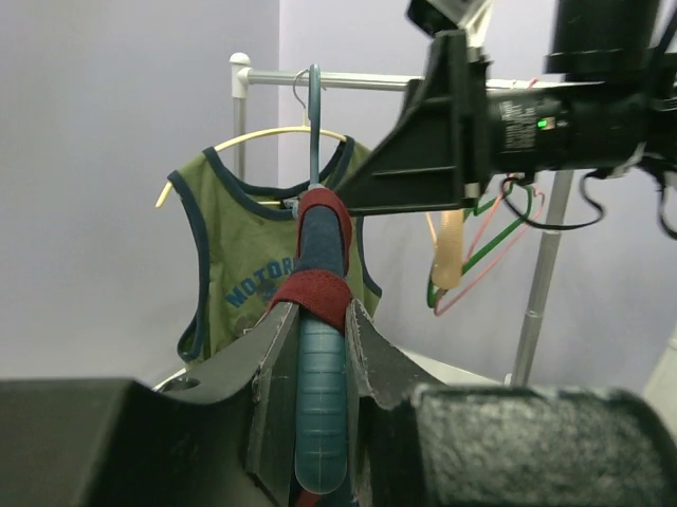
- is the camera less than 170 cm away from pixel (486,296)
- Yes.
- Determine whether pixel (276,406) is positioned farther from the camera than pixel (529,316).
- No.
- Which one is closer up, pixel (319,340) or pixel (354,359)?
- Pixel (354,359).
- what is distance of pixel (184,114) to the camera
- 73.2 cm.
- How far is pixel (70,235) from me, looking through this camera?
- 60.6 cm.
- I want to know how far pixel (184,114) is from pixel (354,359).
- 75.0 cm.
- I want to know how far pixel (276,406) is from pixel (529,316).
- 56.1 cm.
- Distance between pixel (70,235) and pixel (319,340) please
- 61.7 cm.
